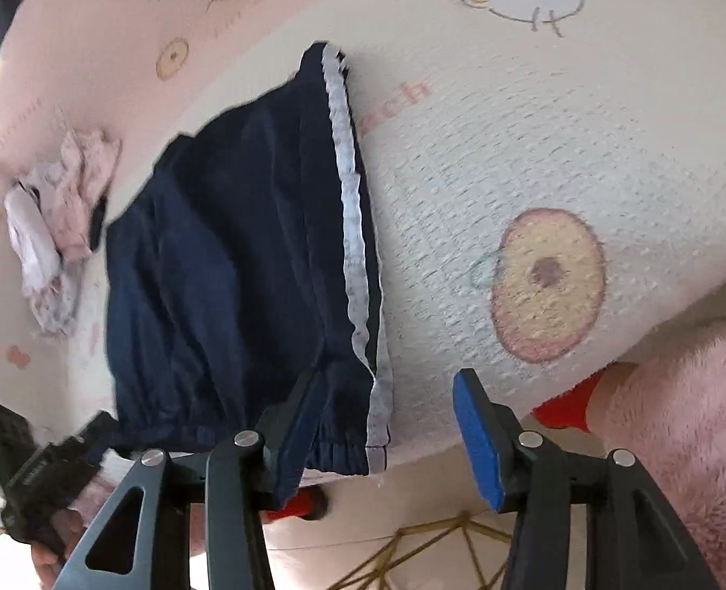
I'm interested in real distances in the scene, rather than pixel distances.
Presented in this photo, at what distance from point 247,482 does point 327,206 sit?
160mm

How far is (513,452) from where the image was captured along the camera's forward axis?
69mm

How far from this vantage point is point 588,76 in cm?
16.2

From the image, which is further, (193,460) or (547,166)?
(547,166)

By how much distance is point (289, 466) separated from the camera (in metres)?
0.07

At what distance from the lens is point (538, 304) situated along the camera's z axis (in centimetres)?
16.2

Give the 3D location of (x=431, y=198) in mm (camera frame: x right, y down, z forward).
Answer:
(43, -62, 203)

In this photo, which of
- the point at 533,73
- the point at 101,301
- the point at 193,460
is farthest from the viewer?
the point at 101,301

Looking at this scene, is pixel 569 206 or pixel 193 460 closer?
pixel 193 460

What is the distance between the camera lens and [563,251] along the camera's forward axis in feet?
0.52

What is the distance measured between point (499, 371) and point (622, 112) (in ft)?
0.66

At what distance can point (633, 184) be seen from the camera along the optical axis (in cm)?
14.4

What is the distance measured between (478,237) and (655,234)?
113 millimetres

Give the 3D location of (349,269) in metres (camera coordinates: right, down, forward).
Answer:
(-0.008, -0.014, 0.183)

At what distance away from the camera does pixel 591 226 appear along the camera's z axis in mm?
153

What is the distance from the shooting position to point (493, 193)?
0.19 m

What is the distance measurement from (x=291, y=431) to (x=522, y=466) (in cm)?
6.0

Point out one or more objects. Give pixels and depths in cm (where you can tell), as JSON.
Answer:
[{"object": "fluffy pink rug", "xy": [708, 425]}, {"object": "navy trousers", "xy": [216, 264]}, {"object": "blanket", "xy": [575, 156], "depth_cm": 16.5}, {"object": "gold wire basket", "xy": [412, 585]}]
